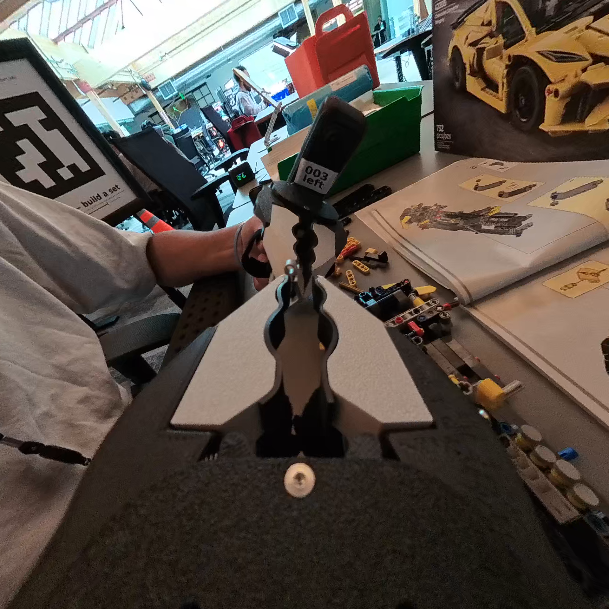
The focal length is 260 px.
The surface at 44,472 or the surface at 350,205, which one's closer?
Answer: The surface at 44,472.
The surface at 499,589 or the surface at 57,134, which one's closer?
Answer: The surface at 499,589.
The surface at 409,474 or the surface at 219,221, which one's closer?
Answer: The surface at 409,474.
